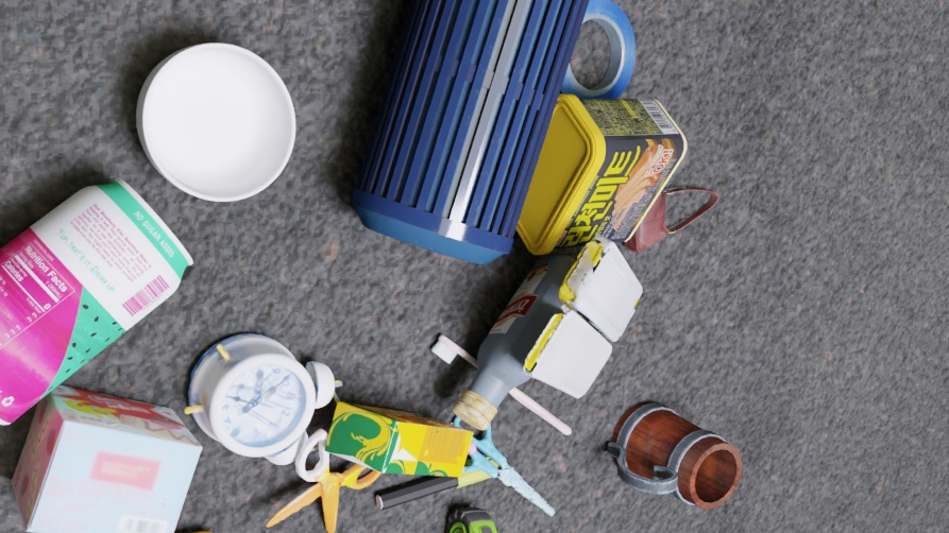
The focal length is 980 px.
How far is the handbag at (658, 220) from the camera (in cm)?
94.1
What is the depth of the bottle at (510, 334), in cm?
83.8
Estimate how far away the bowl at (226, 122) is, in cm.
67.7
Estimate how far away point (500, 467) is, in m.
0.88
